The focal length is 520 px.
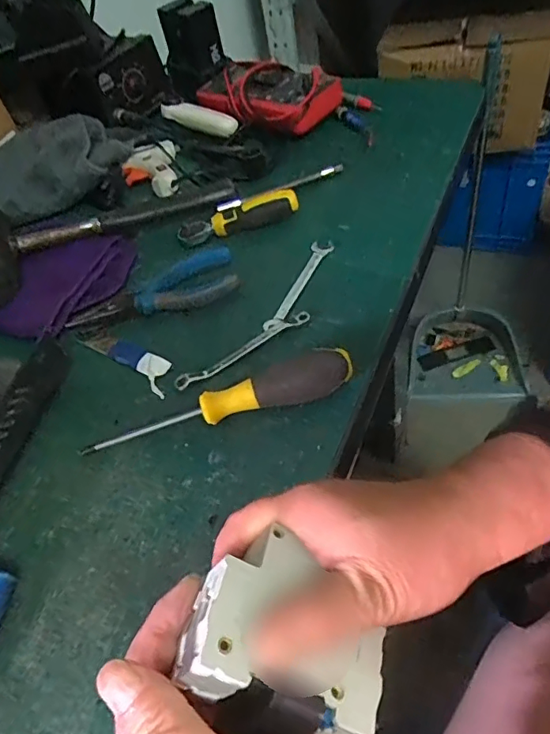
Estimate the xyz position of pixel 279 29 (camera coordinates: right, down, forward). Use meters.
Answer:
(0.012, -0.947, 1.456)

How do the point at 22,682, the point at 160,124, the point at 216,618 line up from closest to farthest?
the point at 216,618 < the point at 22,682 < the point at 160,124

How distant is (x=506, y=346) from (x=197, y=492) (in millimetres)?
1264

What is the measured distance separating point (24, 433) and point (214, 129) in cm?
43.7

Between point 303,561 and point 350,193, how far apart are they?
0.42m

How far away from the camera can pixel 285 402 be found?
1.224 feet

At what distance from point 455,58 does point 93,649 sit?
4.659 ft

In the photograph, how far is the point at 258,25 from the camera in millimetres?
1491

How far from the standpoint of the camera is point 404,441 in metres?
1.31

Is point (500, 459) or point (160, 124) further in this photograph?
point (160, 124)

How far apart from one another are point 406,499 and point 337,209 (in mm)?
369

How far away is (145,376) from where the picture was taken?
1.401 feet

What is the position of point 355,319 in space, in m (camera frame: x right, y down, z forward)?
(0.067, -0.040, 0.434)

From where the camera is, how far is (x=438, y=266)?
1690mm

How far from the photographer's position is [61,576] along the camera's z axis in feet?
1.10

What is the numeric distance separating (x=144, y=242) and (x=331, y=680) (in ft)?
1.50

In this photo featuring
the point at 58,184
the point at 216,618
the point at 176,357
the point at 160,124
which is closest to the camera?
the point at 216,618

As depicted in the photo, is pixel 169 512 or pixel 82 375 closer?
pixel 169 512

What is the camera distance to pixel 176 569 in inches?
12.76

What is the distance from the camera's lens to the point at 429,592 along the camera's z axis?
8.22 inches

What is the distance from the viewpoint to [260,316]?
0.44 m

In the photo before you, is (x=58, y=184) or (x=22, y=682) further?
(x=58, y=184)

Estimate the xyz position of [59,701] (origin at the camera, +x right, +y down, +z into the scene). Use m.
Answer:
(-0.120, 0.187, 0.290)
